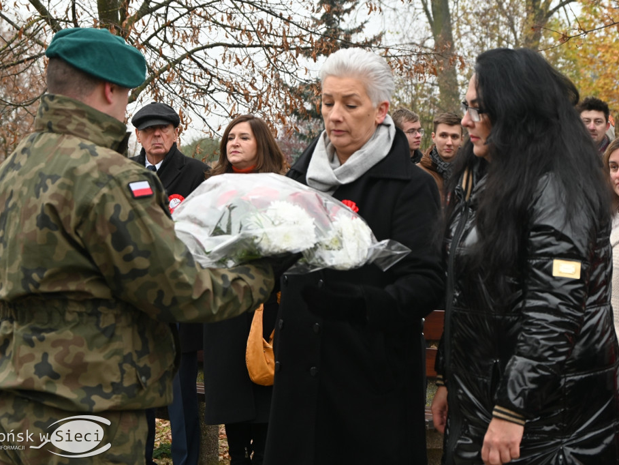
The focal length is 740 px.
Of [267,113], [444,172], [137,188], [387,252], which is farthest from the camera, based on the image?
[267,113]

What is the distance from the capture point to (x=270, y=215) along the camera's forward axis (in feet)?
8.66

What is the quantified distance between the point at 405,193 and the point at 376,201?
0.41 ft

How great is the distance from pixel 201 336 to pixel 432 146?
3.73 metres

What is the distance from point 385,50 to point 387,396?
8.12 metres

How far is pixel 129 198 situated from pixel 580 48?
21.2 meters

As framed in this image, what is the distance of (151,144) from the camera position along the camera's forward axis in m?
5.88

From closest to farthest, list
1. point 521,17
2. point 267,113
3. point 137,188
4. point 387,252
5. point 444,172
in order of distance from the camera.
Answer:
point 137,188 < point 387,252 < point 444,172 < point 267,113 < point 521,17

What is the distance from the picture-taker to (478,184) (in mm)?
2826

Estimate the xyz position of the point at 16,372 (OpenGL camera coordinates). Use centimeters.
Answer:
(-97, -46, -243)

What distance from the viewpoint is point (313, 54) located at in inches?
382

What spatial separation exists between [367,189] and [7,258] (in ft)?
4.94

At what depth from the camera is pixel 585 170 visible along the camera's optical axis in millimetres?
2582

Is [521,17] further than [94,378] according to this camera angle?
Yes

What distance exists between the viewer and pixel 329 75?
10.6 ft

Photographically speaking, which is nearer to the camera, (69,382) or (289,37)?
(69,382)

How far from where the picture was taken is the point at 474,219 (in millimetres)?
2755

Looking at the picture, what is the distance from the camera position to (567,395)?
2.54m

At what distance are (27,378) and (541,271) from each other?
1.72 m

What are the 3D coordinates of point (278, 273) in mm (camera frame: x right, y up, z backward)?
(-122, -160, -2885)

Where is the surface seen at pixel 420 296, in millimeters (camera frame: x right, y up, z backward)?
(447, -256, -2991)

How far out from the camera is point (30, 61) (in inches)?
390

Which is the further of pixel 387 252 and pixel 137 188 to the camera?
pixel 387 252
